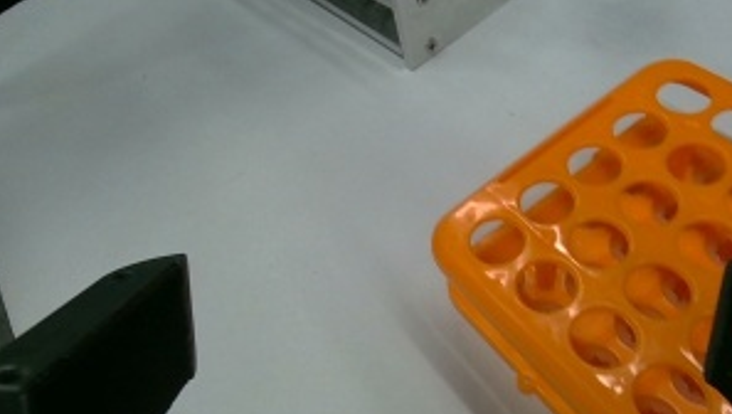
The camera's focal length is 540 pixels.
How far does the orange rack located at x=664, y=259 lie from the point of view of this shot? Measure in meters. Not visible? Then just say "unknown".
about 0.154 m

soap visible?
no

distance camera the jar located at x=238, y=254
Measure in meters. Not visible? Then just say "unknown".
unknown

